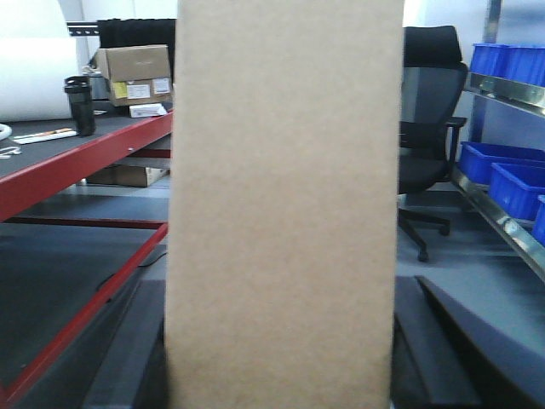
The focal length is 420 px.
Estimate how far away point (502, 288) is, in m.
2.008
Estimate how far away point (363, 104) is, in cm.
8.2
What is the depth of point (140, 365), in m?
0.074
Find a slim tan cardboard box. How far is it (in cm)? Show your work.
Position in the image: (286, 214)
Opposite edges: (170, 200), (396, 208)
Apparent size = sqrt((396 - 170)^2 + (208 - 200)^2) = 226 px
Actual size ≈ 4.5 cm
Distance = focal length * actual size / apparent size = 420 * 4.5 / 226 = 8.4 cm
